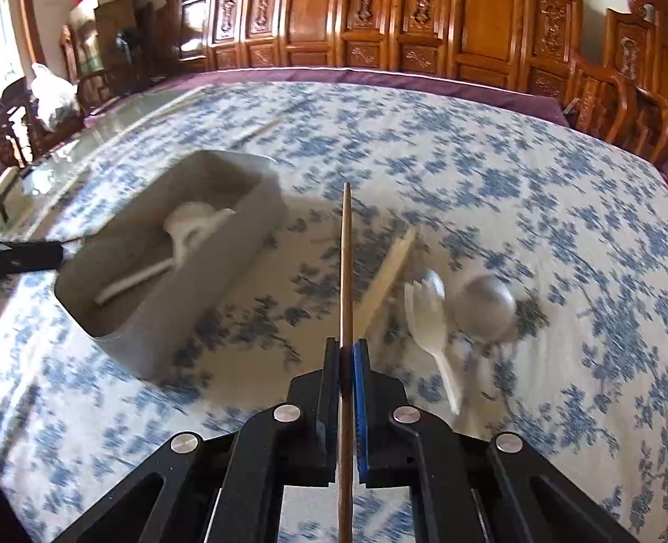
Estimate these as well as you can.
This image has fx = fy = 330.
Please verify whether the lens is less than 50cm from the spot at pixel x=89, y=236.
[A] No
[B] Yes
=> B
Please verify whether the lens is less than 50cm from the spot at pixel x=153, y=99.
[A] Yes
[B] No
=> B
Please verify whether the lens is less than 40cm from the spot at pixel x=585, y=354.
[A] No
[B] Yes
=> B
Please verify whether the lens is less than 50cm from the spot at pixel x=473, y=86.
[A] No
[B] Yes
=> A
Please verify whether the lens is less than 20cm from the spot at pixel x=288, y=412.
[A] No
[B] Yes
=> B
